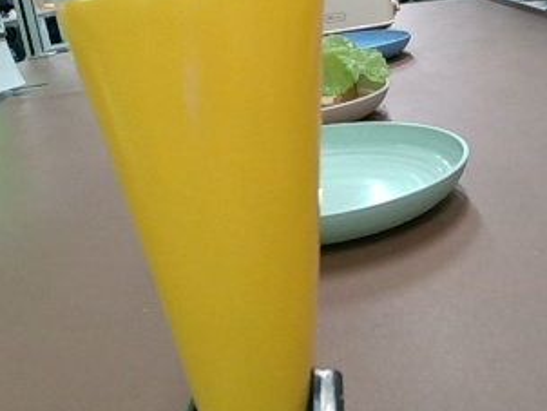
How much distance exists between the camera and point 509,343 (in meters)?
0.27

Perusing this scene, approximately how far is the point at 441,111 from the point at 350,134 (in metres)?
0.16

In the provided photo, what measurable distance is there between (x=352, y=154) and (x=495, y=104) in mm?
205

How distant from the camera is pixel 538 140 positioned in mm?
516

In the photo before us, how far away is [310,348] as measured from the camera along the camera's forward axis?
129mm

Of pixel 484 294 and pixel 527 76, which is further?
pixel 527 76

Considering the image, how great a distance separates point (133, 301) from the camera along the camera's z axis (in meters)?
0.37

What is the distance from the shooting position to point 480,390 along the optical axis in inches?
9.80

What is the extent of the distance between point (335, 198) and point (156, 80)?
13.93 inches

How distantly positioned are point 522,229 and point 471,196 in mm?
63

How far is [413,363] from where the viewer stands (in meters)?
0.27

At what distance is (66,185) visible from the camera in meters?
0.60

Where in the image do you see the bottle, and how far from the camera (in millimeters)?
(211, 192), 108 millimeters

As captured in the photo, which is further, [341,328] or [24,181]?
[24,181]

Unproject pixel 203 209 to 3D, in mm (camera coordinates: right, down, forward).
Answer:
(-11, 0, 109)

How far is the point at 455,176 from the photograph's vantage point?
15.56 inches

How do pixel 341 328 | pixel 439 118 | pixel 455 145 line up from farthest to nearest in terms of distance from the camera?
pixel 439 118 > pixel 455 145 > pixel 341 328

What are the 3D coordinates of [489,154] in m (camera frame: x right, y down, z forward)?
(0.158, -0.037, 0.501)
